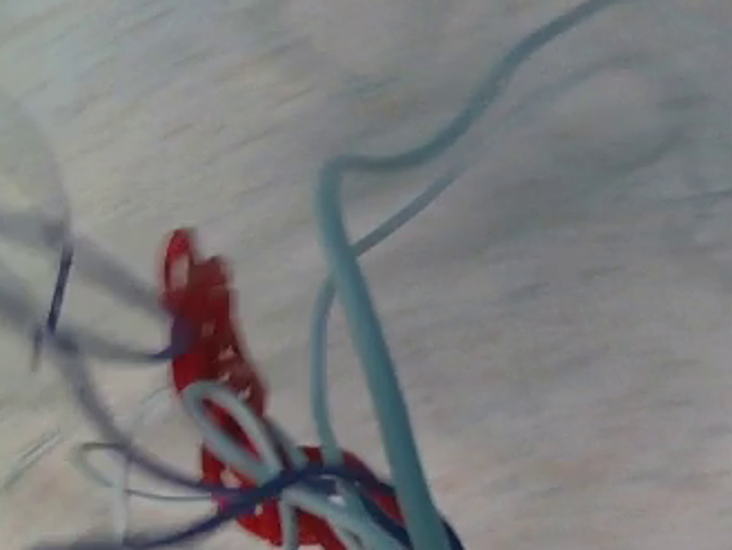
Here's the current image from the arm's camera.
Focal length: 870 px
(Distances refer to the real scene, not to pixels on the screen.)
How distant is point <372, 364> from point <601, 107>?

Roughly 75 millimetres in a straight line.

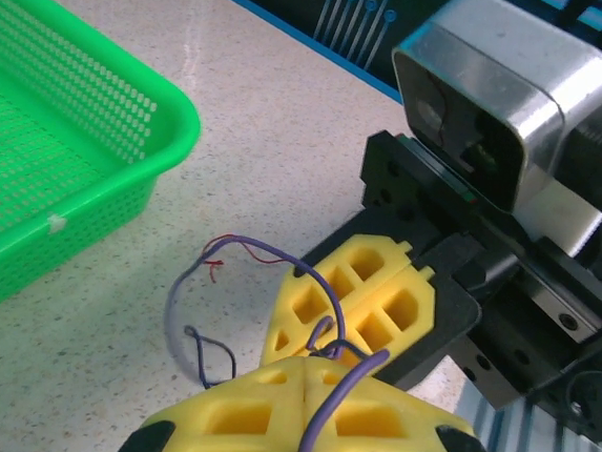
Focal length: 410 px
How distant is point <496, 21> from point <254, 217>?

Roughly 323 millimetres in a straight line.

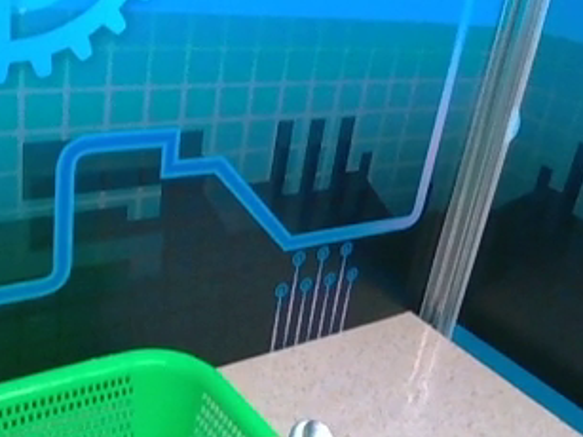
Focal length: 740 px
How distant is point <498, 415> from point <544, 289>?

Roughly 174 millimetres in a straight line.

